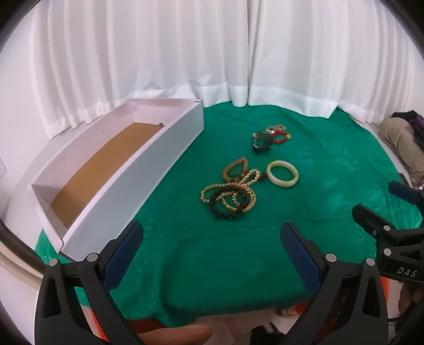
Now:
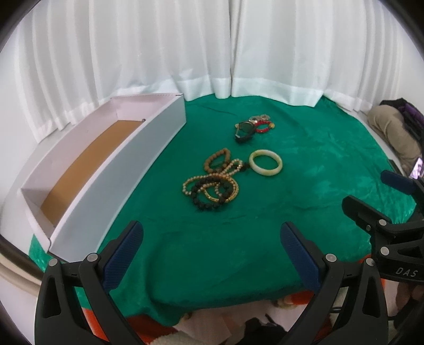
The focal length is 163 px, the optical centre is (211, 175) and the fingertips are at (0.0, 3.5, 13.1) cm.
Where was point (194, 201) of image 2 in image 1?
[212, 209]
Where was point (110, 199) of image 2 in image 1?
[127, 202]
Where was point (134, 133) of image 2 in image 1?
[154, 137]
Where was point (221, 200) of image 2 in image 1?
[239, 209]
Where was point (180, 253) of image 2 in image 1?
[197, 260]
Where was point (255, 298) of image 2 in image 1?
[268, 305]
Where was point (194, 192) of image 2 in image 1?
[213, 200]
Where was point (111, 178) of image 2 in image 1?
[129, 182]
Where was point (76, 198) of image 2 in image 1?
[93, 200]
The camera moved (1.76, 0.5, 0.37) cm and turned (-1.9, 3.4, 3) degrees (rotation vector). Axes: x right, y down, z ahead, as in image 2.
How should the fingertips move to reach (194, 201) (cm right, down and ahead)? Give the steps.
Match in image 1: (212, 209)
Lens distortion: small
Without the rotation = (212, 209) rotated by (1.9, -3.4, -3) degrees = (204, 204)
Disparity in x = 204 − 194 = 10 px
Pixels from centre = 204 − 211 = -7 px
Depth = (focal length × move right − pixels from centre × move ahead) / disparity = (163 × 1.76 − (-7) × 0.37) / 10 = (286.88 − (-2.59)) / 10 = 289.47 / 10 = 28.9 cm
Right of the camera = (x − centre x) × depth / focal length = (194 − 211) × 28.9 / 163 = -3.0 cm
Down from the camera = (y − centre y) × depth / focal length = (201 − 175) × 28.9 / 163 = 4.6 cm
From the fingertips = (right, down, depth) − fingertips = (-3.0, 4.6, 28.9) − (0.0, 3.5, 13.1) = (-3.0, 1.1, 15.8) cm
Between the fingers? no
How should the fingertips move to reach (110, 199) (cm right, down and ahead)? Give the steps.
Match in image 1: (127, 202)
Lens distortion: too large to triangulate
Depth ≈ 24.6 cm
Right of the camera ≈ -17.8 cm
Down from the camera ≈ 4.2 cm
From the fingertips = (right, down, depth) − fingertips = (-17.8, 4.2, 24.6) − (0.0, 3.5, 13.1) = (-17.8, 0.7, 11.5) cm
Between the fingers? no
